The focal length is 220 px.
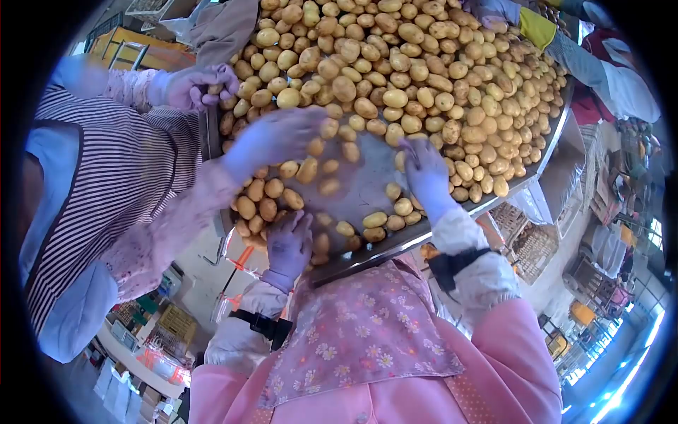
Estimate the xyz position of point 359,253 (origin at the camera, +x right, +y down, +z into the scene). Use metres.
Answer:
(0.027, 0.072, 0.543)

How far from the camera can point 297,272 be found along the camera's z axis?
1.394 feet

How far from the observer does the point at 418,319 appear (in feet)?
0.91

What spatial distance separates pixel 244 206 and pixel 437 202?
401mm

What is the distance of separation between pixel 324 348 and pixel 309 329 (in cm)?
5.8

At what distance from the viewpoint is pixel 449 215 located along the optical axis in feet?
1.11

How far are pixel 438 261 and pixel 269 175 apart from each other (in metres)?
0.39

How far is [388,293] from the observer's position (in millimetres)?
340

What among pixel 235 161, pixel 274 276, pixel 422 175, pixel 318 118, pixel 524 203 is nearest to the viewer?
pixel 235 161

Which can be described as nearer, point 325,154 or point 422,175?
point 422,175

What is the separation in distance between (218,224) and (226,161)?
21.9 cm

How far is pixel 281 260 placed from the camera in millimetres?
413

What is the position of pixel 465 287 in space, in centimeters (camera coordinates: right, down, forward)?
(19.0, 10.3, 30.6)

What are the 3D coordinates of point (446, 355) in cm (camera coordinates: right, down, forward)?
(11.8, 15.8, 20.7)

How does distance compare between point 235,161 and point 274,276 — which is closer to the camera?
point 235,161

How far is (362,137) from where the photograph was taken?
444 millimetres

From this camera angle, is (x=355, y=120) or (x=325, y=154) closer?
(x=355, y=120)

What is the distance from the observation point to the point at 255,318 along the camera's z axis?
1.131 ft

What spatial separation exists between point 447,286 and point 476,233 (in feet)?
0.34

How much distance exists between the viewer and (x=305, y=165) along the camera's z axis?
1.421ft

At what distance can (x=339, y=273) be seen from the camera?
0.50 metres

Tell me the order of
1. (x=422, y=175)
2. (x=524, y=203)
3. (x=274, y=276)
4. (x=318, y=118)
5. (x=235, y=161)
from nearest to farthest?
(x=235, y=161), (x=318, y=118), (x=422, y=175), (x=274, y=276), (x=524, y=203)

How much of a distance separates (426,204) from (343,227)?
8.03 inches
